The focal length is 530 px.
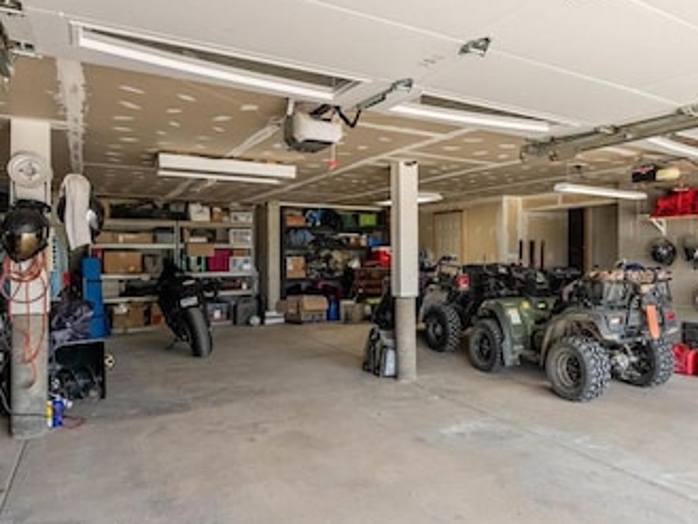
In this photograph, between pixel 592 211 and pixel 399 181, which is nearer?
pixel 399 181

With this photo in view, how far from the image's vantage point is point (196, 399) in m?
5.13

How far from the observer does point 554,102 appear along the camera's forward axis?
3.00 metres

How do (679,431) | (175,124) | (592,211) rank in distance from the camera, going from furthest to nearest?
(592,211), (175,124), (679,431)

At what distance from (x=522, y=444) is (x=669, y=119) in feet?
7.82

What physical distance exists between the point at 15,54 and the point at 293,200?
762 cm

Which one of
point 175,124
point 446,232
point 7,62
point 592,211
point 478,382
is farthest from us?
point 446,232

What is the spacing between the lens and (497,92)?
2.87 m

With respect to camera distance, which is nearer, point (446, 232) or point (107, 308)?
point (107, 308)

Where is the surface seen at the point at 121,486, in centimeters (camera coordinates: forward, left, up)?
(326, 122, -129)

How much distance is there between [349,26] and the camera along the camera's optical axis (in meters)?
2.17

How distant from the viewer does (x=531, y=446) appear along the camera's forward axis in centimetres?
338

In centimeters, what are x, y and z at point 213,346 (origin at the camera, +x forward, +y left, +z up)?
(798, 178, -123)

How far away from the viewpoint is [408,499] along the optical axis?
275cm

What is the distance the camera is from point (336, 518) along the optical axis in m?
2.61

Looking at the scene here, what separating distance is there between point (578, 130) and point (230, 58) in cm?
243

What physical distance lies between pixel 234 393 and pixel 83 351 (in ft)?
4.45

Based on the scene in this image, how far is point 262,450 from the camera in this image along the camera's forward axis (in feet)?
12.0

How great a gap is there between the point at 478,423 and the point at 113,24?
10.9ft

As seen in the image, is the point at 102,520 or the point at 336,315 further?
the point at 336,315

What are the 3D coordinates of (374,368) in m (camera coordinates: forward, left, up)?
(5.75, -0.35, -1.17)

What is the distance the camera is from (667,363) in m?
4.66

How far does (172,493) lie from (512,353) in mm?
3552
